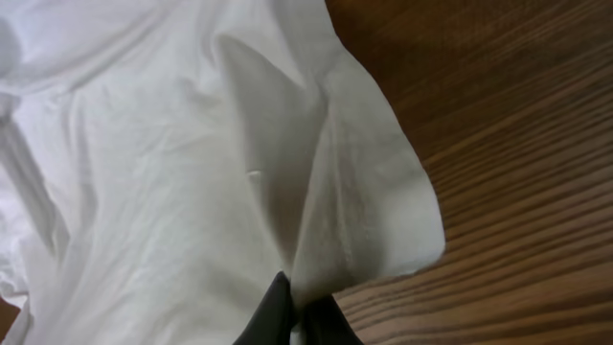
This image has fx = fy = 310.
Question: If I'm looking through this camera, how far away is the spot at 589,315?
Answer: about 19.6cm

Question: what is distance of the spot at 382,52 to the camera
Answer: about 21.0cm

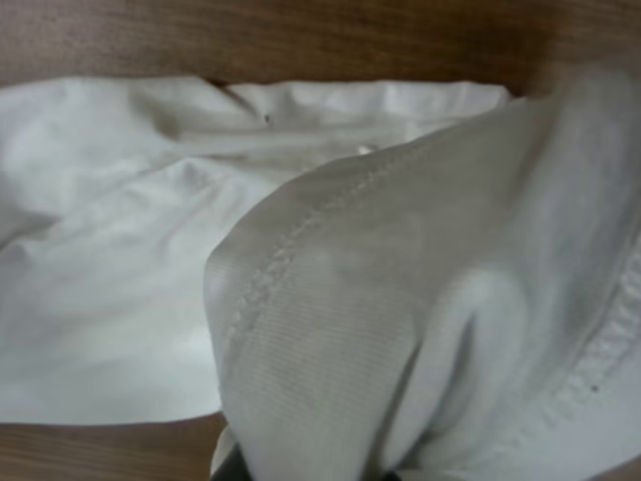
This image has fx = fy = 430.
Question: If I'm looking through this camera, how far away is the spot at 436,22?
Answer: about 16.0cm

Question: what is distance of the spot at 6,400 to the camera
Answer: about 21.9cm

